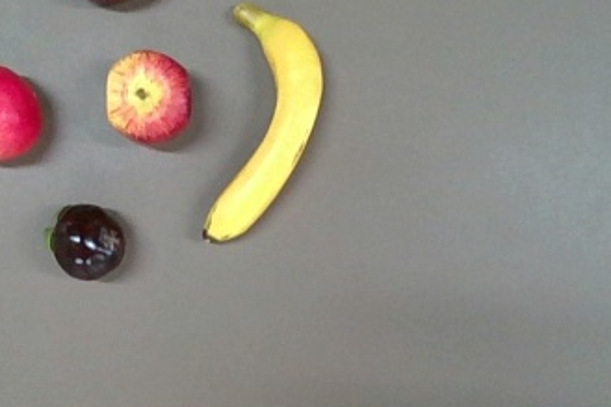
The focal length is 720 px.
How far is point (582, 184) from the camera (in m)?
0.595
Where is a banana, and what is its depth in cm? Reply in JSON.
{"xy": [294, 60], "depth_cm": 56.0}
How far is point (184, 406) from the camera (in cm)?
63.3
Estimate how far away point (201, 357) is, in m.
0.627
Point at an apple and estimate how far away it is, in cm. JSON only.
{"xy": [149, 99], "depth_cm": 54.0}
